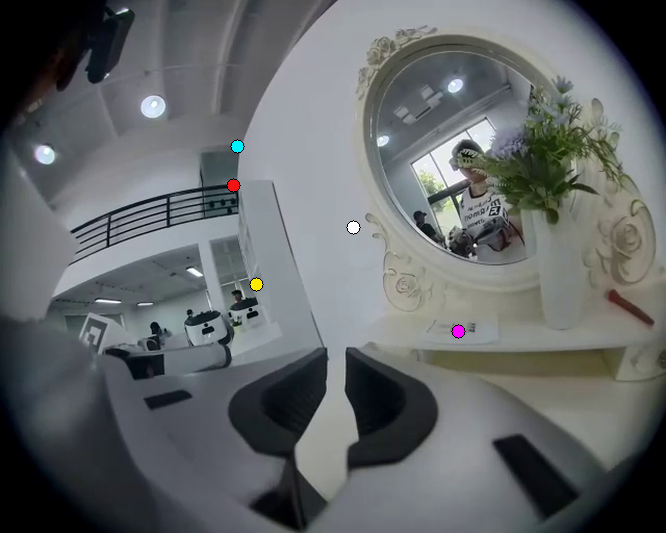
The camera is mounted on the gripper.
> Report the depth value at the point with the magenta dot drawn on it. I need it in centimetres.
Roughly 27.1 cm
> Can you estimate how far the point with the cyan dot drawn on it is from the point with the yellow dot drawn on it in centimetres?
Roughly 411.0 cm
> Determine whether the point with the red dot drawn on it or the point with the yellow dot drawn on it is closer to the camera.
The point with the yellow dot drawn on it
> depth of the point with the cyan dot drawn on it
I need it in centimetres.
Roughly 310.6 cm
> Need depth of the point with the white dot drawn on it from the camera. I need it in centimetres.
Roughly 57.3 cm
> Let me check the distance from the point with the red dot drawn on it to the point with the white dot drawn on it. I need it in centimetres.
Roughly 388.6 cm
